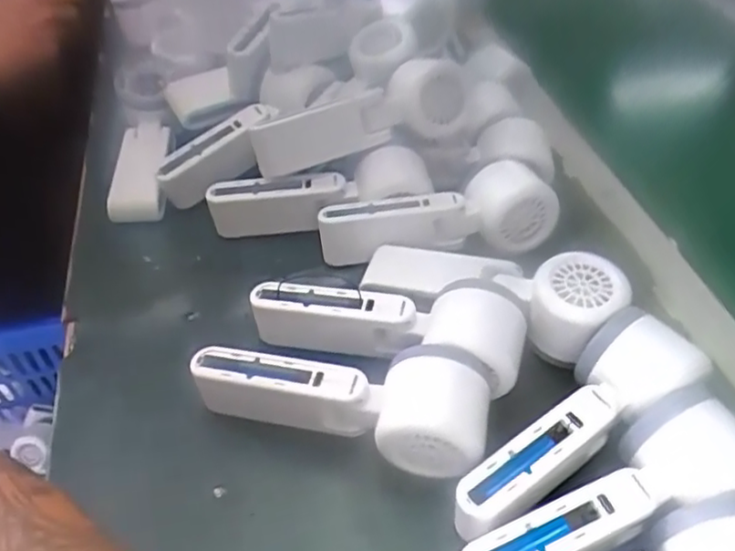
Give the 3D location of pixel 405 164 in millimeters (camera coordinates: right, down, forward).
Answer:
(28, -83, 476)

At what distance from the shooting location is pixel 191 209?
1.653 feet

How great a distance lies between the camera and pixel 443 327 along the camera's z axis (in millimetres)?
385

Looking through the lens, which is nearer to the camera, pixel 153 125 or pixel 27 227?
pixel 153 125

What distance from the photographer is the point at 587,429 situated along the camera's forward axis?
330mm

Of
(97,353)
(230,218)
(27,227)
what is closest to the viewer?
(97,353)

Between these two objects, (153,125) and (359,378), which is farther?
(153,125)

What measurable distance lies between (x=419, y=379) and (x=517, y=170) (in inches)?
6.72

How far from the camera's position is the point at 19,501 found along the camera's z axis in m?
0.281

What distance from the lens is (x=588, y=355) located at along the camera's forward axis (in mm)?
363

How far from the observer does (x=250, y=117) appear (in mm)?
487

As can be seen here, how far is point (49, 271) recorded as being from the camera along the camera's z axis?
786 millimetres

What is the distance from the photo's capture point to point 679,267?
0.459 metres

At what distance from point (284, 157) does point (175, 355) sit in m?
0.169

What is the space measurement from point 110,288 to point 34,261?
1.255ft

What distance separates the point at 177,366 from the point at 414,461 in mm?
164

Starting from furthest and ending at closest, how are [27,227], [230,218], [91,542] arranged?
[27,227] → [230,218] → [91,542]

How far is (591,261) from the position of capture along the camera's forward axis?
0.394 m

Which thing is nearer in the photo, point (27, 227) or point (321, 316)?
point (321, 316)

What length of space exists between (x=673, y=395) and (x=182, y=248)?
347 millimetres

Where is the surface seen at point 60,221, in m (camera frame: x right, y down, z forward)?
(-0.359, -0.064, 0.748)

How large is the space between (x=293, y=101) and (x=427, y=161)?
0.112m

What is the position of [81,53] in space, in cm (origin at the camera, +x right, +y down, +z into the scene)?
(-21.2, -16.5, 47.4)
